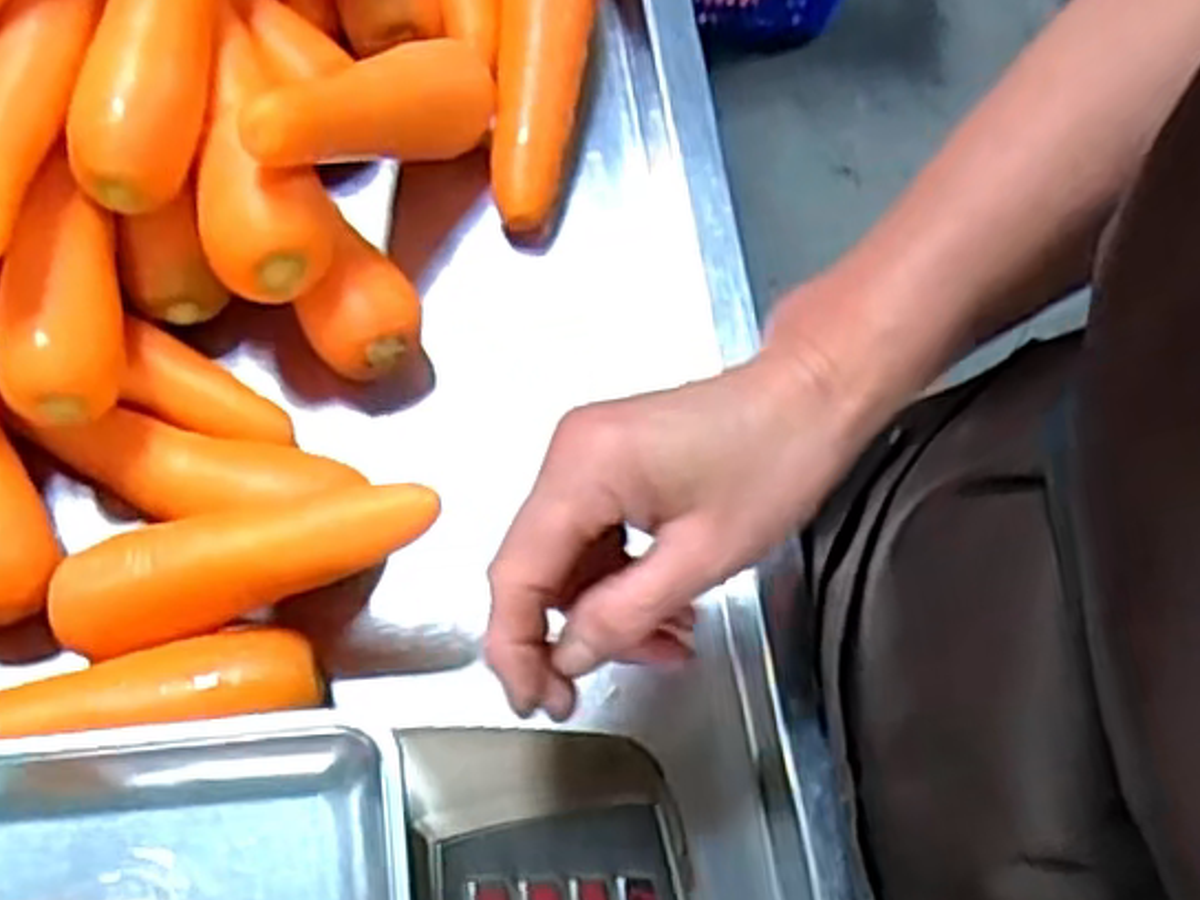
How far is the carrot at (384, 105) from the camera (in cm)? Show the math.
Edge pixels: (242, 122), (495, 93)
Real size ≈ 10.3 cm
Size in the image = √((495 - 242)² + (122 - 93)²) = 255 px
Focal length ≈ 1310 px
Distance from the camera = focal length × real size / size in the image = 1310 × 10.3 / 255 = 52.9 cm
